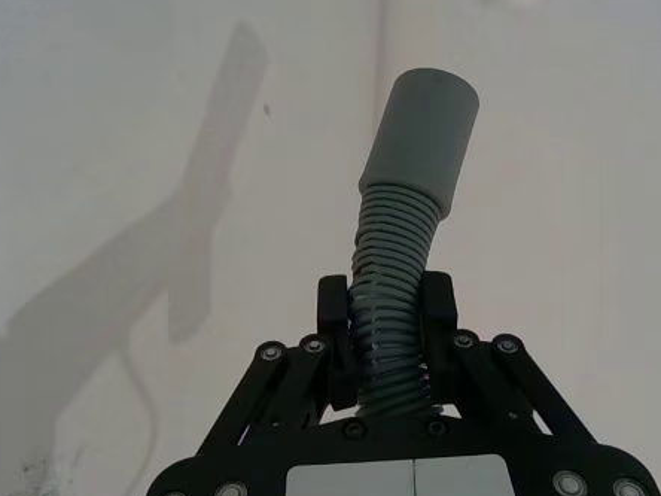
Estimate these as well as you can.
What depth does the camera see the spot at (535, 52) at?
about 14.6 inches
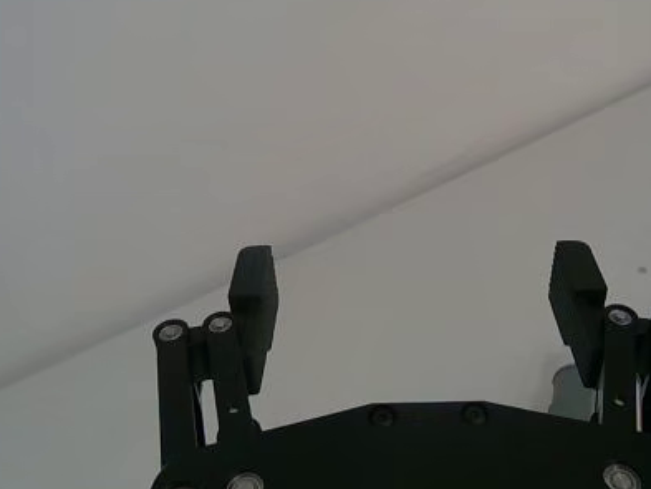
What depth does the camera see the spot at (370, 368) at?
about 11.9 inches
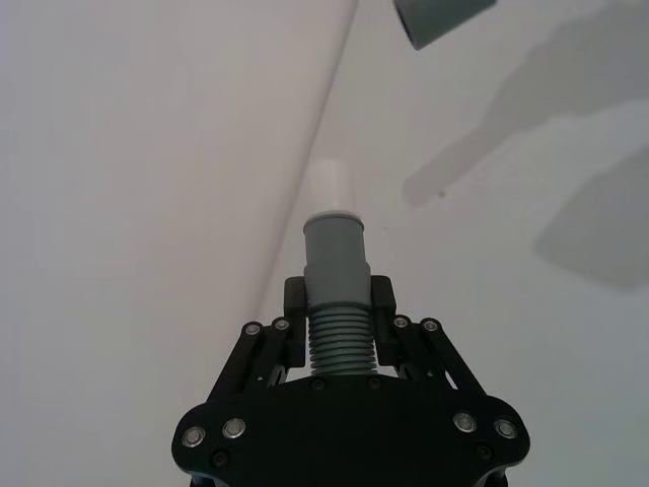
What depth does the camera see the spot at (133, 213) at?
about 12.4 inches
